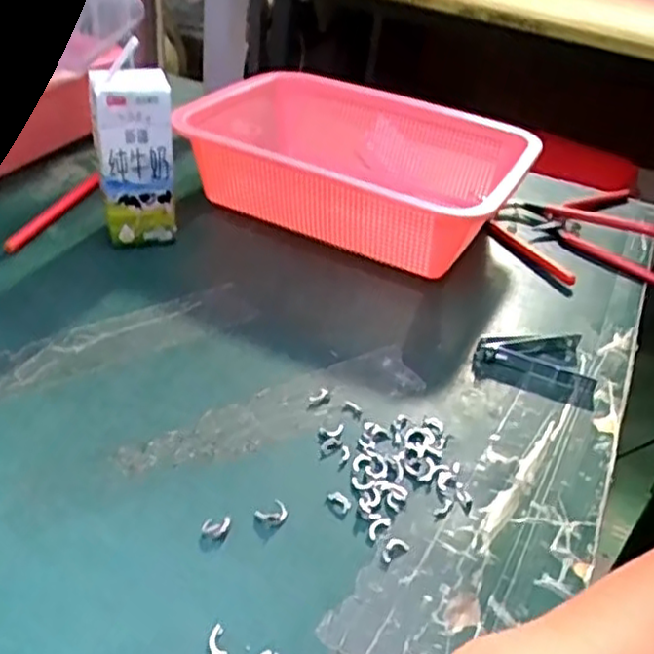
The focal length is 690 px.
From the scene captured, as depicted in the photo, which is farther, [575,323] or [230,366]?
[575,323]

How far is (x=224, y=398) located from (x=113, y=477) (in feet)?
0.256

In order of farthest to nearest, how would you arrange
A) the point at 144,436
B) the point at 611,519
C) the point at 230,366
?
the point at 611,519 → the point at 230,366 → the point at 144,436

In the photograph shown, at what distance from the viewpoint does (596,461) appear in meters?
0.387

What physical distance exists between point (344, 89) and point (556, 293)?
0.865 ft

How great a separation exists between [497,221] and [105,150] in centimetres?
33.4

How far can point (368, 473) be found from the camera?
358mm

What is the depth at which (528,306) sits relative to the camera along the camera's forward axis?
1.645ft

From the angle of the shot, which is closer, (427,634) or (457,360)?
(427,634)

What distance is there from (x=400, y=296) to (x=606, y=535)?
3.261 ft

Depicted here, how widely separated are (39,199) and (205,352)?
246 millimetres

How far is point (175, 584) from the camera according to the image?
0.300 metres

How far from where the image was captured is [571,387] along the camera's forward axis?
1.418 ft

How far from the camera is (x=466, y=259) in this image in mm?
558

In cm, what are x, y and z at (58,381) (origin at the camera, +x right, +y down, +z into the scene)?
(-15.3, 3.1, 39.6)

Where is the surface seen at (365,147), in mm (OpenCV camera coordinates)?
(36, -163, 629)

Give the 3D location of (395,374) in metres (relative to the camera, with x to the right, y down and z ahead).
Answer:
(0.042, 0.030, 0.428)

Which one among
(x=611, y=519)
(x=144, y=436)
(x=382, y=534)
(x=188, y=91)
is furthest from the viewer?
(x=611, y=519)

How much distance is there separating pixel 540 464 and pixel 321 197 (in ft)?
0.787

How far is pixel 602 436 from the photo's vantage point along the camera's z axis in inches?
15.90

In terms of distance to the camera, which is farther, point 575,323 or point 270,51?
point 270,51

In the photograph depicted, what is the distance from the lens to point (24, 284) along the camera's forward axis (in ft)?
1.550

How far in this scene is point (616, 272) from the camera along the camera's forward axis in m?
0.557
